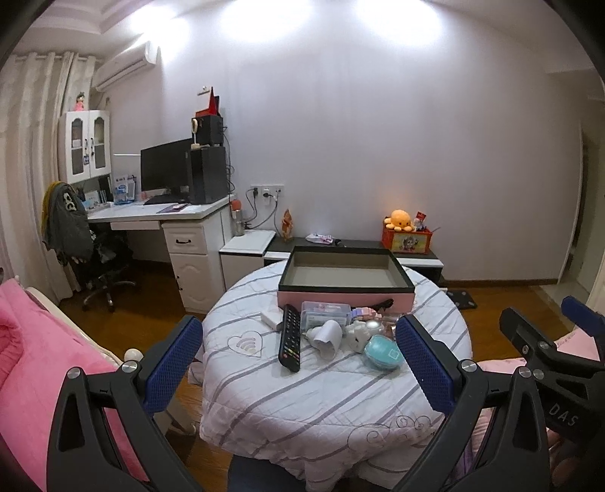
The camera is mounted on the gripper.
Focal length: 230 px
Estimate the true distance between the surface at (261, 126) and the surface at (128, 284).
(1) 175 cm (2) 764 cm (3) 286 cm (4) 468 cm
Answer: (1)
Estimate the real-world distance between the surface at (324, 332) and the surface at (241, 242).
(1) 507 cm (2) 66 cm (3) 257 cm (4) 130 cm
Answer: (4)
depth of the surface at (128, 284)
(1) 96 cm (2) 169 cm (3) 297 cm
Answer: (2)
The surface at (291, 398) and the surface at (352, 109): which of them is farther from the lens?
(1) the surface at (352, 109) (2) the surface at (291, 398)
Answer: (1)
From the camera, how far is the surface at (324, 332)?
(1) 73 cm (2) 36 cm
Answer: (2)
The surface at (352, 109) from the surface at (475, 216), distance?
(1) 689 cm (2) 228 cm (3) 396 cm (4) 131 cm
Answer: (4)
The surface at (261, 126) is how far from the camera?
(1) 149 cm (2) 299 cm
Answer: (1)
